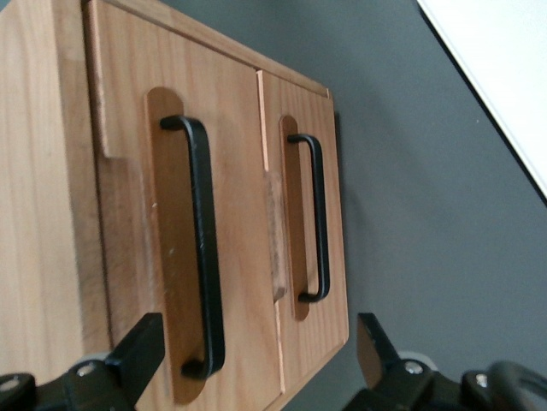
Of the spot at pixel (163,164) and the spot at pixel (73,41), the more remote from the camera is the spot at pixel (163,164).
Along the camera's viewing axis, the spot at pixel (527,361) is 13 in out.
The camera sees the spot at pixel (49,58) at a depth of 6 in.
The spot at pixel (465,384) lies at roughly 4 in from the camera.
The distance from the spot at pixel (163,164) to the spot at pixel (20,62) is 3 in.
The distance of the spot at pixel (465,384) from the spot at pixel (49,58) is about 8 in.
